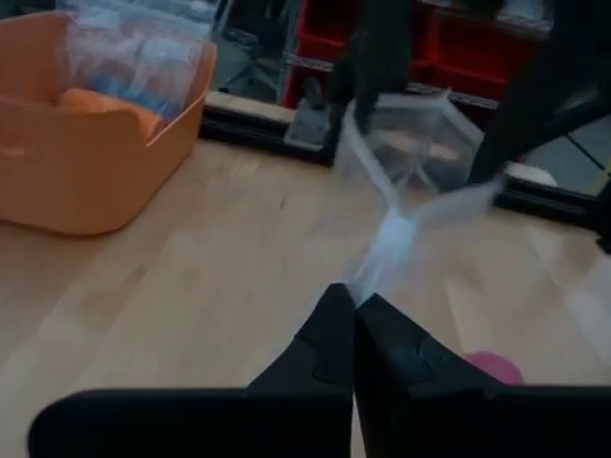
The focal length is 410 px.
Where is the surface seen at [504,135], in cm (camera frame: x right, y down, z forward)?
(7.0, -3.3, 14.3)

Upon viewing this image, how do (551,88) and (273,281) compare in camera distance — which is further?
(273,281)

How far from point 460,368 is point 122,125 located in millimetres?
296

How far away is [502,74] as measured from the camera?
1.807 m

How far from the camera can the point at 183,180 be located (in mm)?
454

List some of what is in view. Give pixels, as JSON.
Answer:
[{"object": "clear bag", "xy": [372, 270]}]

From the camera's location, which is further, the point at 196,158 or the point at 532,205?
the point at 532,205

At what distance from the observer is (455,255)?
0.438 m

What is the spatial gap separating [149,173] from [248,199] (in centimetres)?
11.3

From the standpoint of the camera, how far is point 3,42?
0.390 meters

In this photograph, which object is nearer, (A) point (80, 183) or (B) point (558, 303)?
(A) point (80, 183)

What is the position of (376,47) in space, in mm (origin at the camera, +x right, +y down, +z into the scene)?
(24, -62, 141)

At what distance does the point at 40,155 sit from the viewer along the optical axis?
0.943 ft

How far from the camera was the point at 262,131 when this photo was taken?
56.4cm

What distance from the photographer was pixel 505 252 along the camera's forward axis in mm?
463

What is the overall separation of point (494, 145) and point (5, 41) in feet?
1.496

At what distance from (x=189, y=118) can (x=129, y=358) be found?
0.263 meters

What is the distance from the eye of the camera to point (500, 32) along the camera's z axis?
180.9cm
